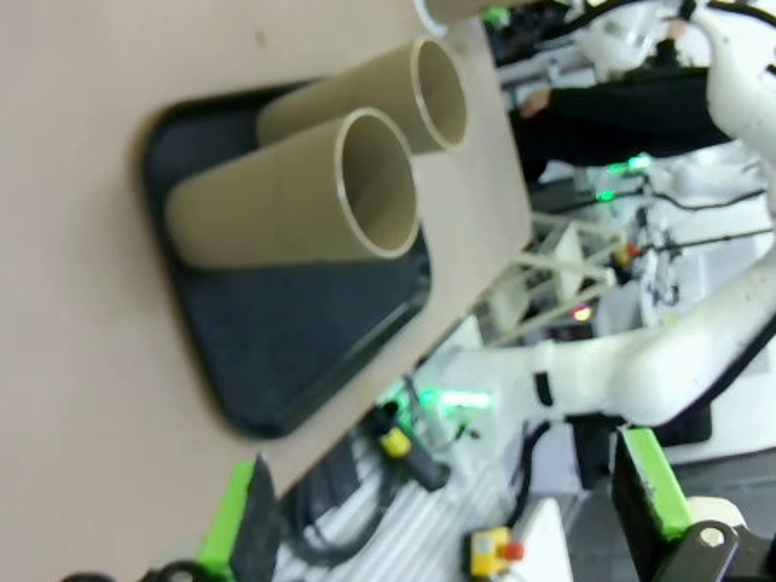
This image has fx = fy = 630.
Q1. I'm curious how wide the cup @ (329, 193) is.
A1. 74 mm wide.

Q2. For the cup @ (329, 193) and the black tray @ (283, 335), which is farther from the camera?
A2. The black tray is further.

